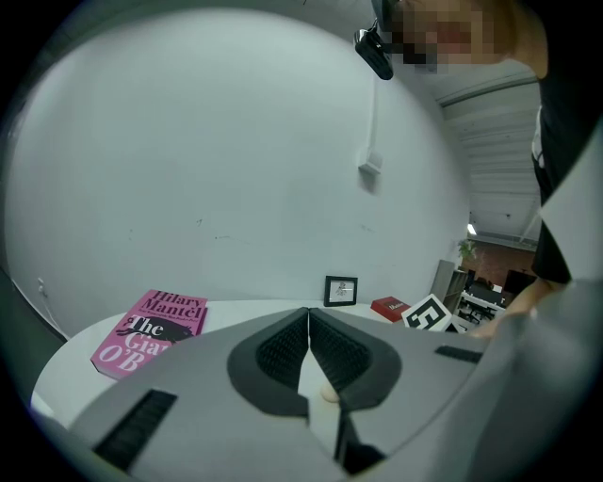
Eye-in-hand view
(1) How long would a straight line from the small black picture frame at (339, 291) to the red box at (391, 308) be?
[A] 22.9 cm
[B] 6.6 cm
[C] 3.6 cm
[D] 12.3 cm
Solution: [A]
